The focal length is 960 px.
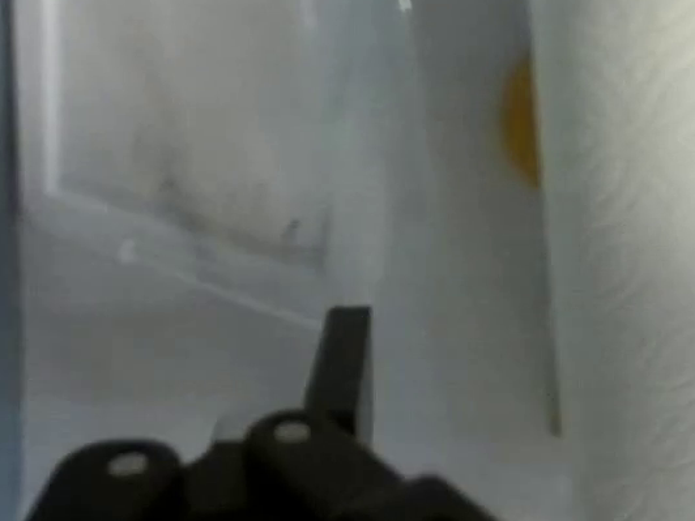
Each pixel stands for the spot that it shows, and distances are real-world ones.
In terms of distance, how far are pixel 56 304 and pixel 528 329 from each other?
0.257m

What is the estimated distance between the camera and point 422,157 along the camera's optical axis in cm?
40.6

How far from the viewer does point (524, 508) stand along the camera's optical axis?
42.3cm

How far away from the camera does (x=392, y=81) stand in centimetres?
40.3

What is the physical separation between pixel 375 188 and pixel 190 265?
0.120 m

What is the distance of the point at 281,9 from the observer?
42.1 centimetres

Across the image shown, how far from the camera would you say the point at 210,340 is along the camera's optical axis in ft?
1.638

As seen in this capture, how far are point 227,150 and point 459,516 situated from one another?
1.247 ft

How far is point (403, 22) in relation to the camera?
1.290ft

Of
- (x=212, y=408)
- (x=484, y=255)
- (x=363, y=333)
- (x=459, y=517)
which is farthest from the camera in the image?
(x=212, y=408)

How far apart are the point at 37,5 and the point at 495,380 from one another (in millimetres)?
272

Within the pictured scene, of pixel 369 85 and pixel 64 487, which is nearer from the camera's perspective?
pixel 64 487

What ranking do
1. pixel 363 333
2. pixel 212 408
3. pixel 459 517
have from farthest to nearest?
pixel 212 408 > pixel 363 333 > pixel 459 517

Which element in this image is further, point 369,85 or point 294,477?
point 369,85

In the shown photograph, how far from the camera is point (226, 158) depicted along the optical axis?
1.518 ft

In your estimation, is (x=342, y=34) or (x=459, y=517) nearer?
(x=459, y=517)

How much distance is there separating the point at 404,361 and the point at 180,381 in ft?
0.453

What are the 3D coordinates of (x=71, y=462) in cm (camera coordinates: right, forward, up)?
(-3.2, 11.5, -2.3)

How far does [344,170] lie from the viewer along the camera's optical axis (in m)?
0.427

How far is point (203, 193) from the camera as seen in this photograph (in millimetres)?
475

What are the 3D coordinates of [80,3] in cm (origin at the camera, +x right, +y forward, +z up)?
(-12.5, 46.3, 12.2)

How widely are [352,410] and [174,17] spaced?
1.178ft

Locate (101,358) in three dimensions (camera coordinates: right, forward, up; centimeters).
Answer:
(-12.9, 52.2, -5.1)
